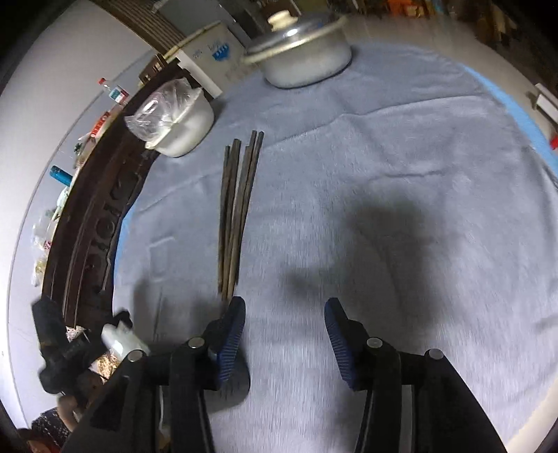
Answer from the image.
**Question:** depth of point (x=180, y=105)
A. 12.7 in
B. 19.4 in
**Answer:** A

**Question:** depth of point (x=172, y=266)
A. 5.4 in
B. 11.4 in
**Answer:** B

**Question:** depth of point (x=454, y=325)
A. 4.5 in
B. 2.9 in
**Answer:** A

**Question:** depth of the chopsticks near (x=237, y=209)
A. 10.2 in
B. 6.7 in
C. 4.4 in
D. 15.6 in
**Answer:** A

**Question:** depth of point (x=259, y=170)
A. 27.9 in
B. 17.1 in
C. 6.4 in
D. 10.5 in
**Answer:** D

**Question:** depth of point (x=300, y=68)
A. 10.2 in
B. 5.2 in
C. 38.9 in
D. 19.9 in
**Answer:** A

